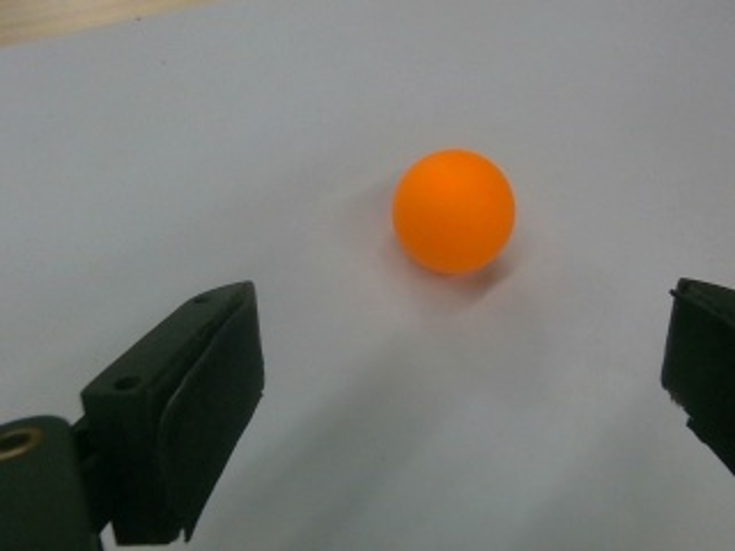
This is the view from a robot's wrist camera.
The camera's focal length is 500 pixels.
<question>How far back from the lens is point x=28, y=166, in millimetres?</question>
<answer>About 187 mm from the camera.</answer>
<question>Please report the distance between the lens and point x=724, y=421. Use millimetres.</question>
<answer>Depth: 62 mm.</answer>
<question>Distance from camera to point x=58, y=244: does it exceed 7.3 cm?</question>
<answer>yes</answer>
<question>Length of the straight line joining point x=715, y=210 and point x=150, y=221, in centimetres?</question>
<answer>About 22.4 cm.</answer>
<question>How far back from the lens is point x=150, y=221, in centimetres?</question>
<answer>17.7 cm or so.</answer>
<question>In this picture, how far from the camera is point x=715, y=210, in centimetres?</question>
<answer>It's roughly 19.9 cm from the lens.</answer>
